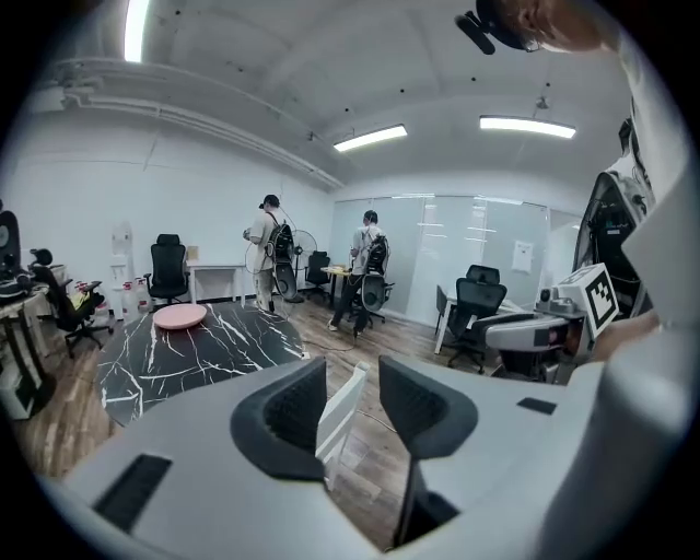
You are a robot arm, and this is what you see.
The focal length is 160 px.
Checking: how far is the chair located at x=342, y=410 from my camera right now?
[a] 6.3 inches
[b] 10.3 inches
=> b
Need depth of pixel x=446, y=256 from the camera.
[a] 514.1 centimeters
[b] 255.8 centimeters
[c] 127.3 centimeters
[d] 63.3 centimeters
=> b
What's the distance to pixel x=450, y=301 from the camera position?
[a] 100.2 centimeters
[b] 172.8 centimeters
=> b
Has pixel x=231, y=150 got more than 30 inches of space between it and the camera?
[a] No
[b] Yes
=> b
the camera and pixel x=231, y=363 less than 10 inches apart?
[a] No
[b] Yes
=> a
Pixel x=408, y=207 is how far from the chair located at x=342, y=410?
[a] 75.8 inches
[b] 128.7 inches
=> b
